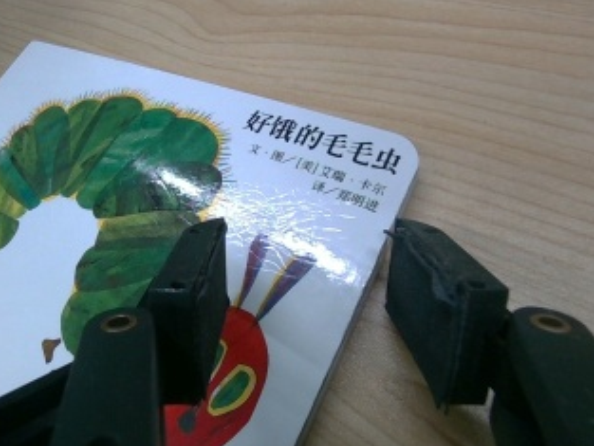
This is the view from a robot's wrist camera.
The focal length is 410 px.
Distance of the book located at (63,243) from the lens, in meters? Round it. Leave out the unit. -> 0.14
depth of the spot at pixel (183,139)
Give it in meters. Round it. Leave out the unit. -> 0.14
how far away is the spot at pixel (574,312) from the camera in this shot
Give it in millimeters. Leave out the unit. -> 105
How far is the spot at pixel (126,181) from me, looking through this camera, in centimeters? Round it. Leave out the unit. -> 14
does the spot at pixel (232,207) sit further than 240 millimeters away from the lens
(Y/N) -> N
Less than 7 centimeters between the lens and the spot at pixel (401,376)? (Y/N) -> N
